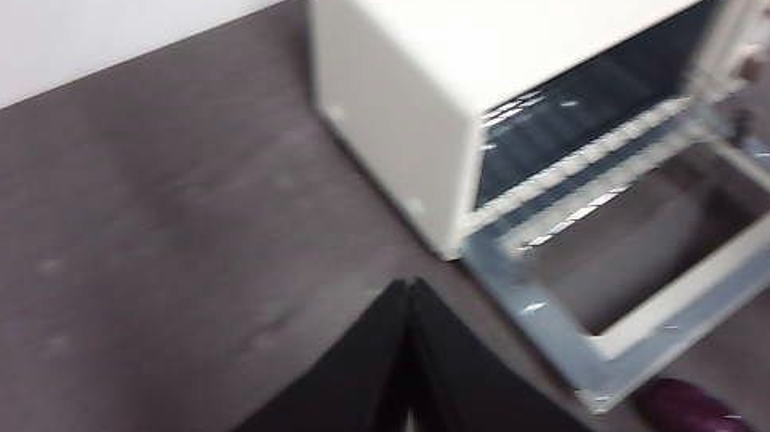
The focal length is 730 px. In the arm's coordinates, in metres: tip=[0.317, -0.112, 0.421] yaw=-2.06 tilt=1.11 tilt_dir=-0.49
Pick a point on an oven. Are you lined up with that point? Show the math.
Oven: at (524, 12)
Spot straight below the gripper: below the picture
Offset right in the picture ~ 0.081 m
Offset up in the picture ~ 0.350 m
Picture right, in the arm's axes = (cos(yaw), sin(yaw)) = (cos(-2.06), sin(-2.06)) = (-0.470, -0.883)
Picture up, in the arm's axes = (-sin(yaw), cos(yaw)) = (0.883, -0.470)
Move = offset right * picture right + offset up * picture up = 0.081 * (-0.470, -0.883) + 0.350 * (0.883, -0.470) = (0.271, -0.236) m
New position = tip + move = (0.317, -0.112) + (0.271, -0.236) = (0.588, -0.348) m
Length of the move = sqrt(0.271**2 + (-0.236)**2) = 0.359 m
Lined up (within 0.02 m)? 0.359 >= 0.02, so no
